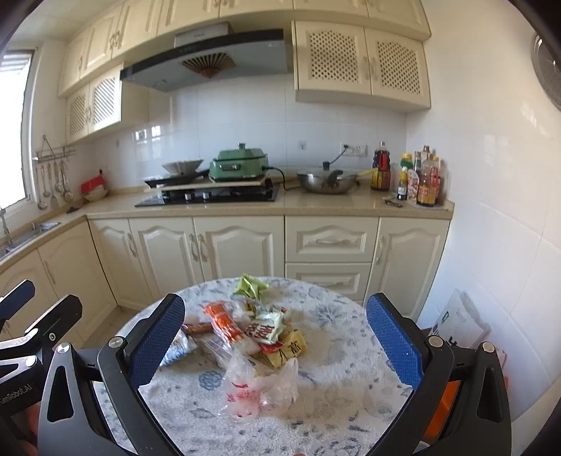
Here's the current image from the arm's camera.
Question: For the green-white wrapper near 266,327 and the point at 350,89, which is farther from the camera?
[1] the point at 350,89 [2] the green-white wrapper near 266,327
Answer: 1

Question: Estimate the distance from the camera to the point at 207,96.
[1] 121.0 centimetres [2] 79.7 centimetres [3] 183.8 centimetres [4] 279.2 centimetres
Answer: 1

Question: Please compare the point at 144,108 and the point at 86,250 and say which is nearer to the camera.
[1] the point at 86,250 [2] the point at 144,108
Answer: 1

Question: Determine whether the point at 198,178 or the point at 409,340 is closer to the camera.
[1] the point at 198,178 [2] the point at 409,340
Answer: 2

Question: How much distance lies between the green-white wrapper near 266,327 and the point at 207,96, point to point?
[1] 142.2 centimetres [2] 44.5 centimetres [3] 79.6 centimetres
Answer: 1

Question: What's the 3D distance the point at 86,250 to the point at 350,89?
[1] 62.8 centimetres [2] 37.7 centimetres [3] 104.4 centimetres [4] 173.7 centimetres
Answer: 4

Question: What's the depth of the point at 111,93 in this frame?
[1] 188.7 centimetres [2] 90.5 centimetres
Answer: 2

